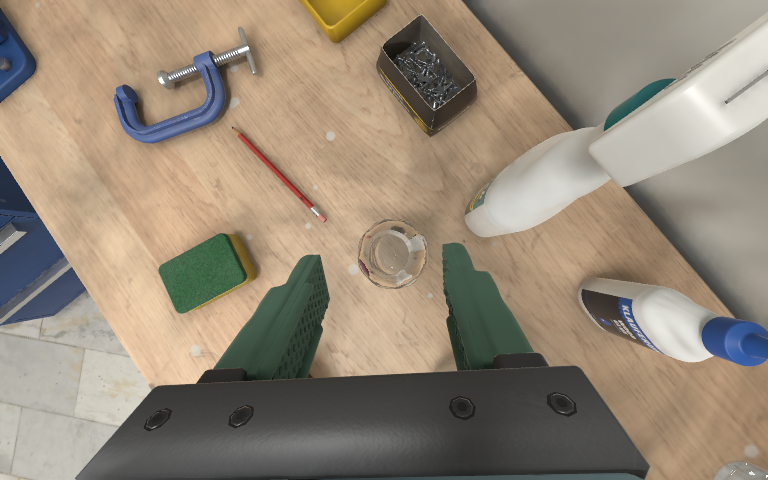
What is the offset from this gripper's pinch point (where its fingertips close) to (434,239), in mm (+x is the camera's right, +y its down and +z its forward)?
(62, -18, 205)

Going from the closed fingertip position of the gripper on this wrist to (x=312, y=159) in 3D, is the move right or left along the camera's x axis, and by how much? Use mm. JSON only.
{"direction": "left", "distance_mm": 91}

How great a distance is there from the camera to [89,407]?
132.7cm

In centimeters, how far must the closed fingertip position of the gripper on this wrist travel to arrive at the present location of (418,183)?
23.1

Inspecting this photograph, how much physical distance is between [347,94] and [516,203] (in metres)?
0.263

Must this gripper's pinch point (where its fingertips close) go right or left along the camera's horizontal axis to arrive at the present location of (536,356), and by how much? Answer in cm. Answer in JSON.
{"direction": "right", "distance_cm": 3.9}

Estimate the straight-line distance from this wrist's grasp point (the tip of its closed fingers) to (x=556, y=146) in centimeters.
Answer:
14.2

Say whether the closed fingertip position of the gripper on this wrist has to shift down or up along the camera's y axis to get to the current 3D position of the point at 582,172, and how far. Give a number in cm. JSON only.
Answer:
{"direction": "up", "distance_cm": 5.8}

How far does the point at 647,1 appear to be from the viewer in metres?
0.223

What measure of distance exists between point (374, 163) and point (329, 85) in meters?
0.118

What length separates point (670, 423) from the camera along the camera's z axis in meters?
0.328

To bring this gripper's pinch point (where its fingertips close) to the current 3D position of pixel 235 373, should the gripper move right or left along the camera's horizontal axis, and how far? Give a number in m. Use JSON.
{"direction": "left", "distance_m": 0.040}

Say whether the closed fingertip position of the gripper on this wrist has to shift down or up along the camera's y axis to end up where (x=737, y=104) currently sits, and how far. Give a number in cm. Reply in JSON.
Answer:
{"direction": "up", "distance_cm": 5.8}

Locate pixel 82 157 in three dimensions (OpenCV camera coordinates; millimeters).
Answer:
(-412, -113, 402)

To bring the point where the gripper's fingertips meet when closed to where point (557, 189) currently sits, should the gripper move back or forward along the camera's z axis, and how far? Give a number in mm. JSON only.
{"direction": "forward", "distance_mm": 42}

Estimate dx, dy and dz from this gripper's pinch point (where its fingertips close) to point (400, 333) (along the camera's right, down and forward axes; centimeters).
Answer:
(2.0, 9.7, 20.4)

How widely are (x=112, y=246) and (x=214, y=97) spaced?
241mm

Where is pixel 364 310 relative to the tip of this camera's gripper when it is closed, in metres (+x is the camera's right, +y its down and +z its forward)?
(-0.024, 0.070, 0.209)

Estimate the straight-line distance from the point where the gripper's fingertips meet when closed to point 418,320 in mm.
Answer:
222

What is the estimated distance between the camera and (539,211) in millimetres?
218
